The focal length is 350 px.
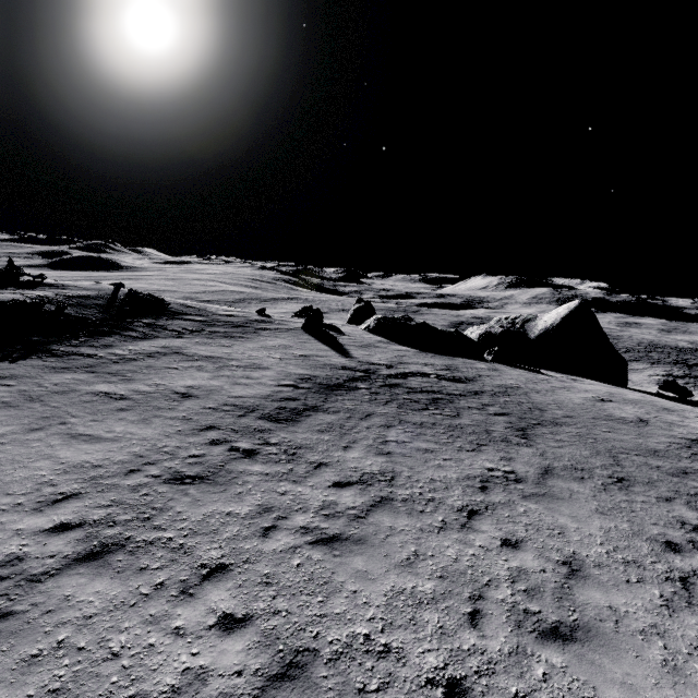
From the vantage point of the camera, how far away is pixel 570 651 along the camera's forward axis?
5.45 metres

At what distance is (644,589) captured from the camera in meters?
6.77

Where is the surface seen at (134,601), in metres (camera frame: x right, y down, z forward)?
(-3.40, 4.01, 5.54)

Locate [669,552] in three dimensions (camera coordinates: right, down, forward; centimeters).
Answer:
(721, 458, 786)

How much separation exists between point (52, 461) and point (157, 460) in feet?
8.05

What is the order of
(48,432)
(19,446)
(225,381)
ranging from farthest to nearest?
(225,381), (48,432), (19,446)

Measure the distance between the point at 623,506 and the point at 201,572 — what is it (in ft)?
34.6

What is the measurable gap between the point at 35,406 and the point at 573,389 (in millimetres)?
24965

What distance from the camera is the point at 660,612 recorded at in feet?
20.7

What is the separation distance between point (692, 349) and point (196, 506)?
89945mm

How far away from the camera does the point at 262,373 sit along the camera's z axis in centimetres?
1705

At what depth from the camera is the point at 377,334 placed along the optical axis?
3105 centimetres

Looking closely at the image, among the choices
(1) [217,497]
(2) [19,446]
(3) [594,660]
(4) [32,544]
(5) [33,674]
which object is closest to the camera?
(5) [33,674]

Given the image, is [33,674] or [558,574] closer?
[33,674]

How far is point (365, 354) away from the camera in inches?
874

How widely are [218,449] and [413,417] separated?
7379 millimetres

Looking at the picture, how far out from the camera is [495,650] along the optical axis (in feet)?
17.5

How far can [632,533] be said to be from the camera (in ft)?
27.4

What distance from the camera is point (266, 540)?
23.1 feet

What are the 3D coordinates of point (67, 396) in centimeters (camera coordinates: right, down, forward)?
(-1022, 172, 1265)

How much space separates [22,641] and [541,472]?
11994 mm

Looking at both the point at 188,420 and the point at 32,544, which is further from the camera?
the point at 188,420

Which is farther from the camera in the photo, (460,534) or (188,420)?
(188,420)
